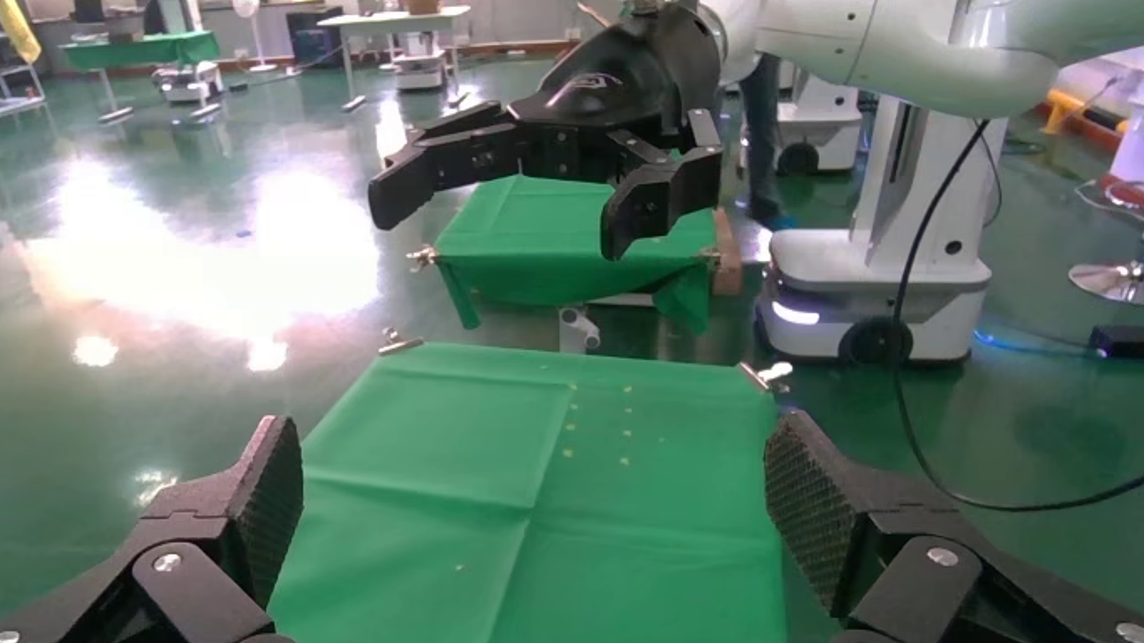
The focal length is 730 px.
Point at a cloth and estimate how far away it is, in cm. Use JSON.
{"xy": [516, 246], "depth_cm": 141.2}
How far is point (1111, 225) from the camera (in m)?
2.803
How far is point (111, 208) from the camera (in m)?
3.405
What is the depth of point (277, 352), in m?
2.343
